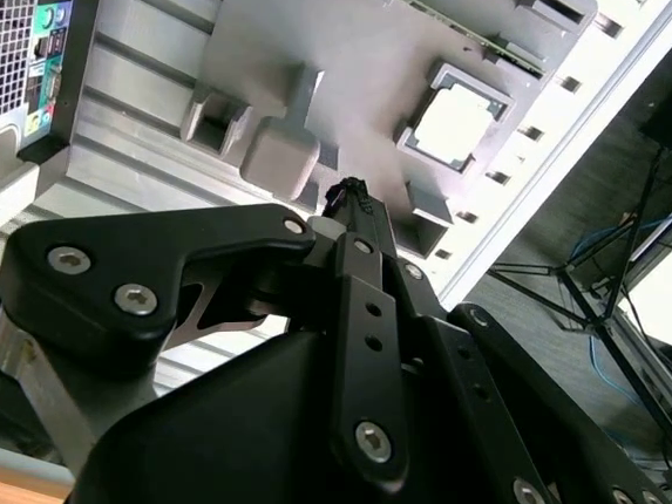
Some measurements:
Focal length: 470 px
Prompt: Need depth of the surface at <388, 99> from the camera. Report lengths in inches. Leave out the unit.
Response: 12.8

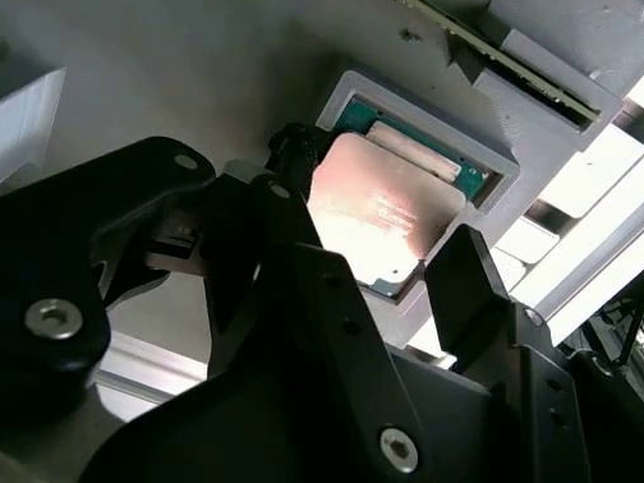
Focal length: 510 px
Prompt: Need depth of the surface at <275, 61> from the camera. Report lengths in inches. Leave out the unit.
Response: 5.5

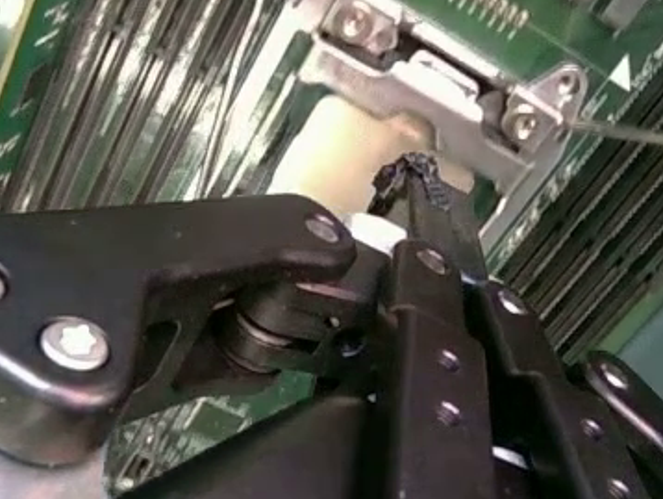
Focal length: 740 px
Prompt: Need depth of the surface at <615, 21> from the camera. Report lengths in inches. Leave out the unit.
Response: 6.2

